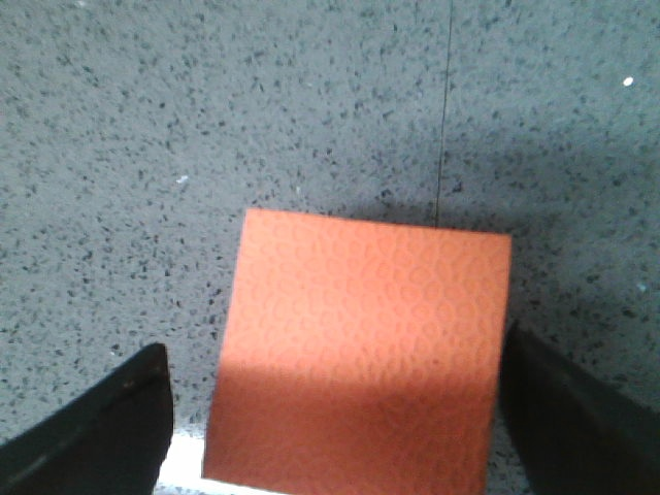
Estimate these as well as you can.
* **depth of pixel x=121, y=21 (centimeters):** 20.9
* **greater camera distance (pixel x=629, y=267, pixel x=394, y=298):** pixel x=629, y=267
* **depth to pixel x=234, y=111 (centimeters):** 19.2
* **sensor-to-pixel x=102, y=406 distance (centimeters):** 8.6
* **distance camera to pixel x=160, y=56 (centimeters):** 20.2
* **pixel x=523, y=116 distance from viewpoint (centimeters):** 17.5
* **real distance pixel x=102, y=406 to pixel x=394, y=298 (centimeters):** 5.7
